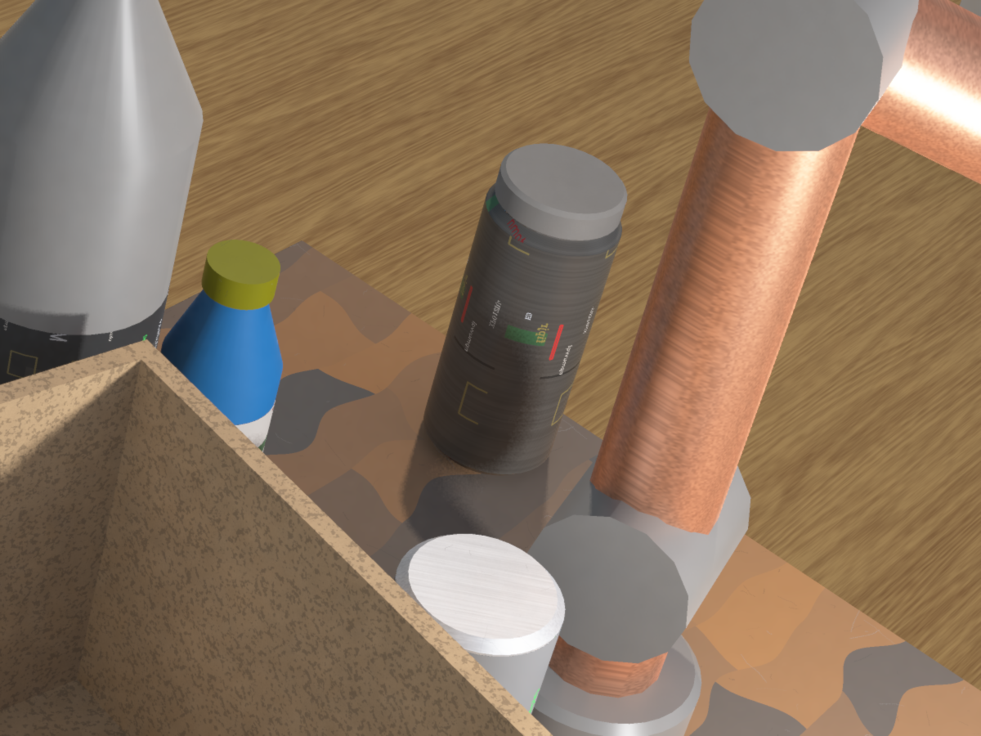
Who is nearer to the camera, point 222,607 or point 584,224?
Point 222,607.
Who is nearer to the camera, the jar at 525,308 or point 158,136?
Point 158,136.
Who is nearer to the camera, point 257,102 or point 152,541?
Point 152,541.
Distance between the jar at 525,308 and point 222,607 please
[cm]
26.1 cm.
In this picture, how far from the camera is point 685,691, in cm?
110.2 cm.
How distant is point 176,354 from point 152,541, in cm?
9.8 cm.
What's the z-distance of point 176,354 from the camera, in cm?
106.5 cm.
